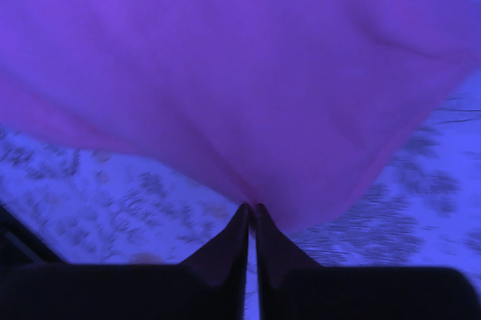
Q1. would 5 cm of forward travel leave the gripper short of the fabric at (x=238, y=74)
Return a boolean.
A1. true

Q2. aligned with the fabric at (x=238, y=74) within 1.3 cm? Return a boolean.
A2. false

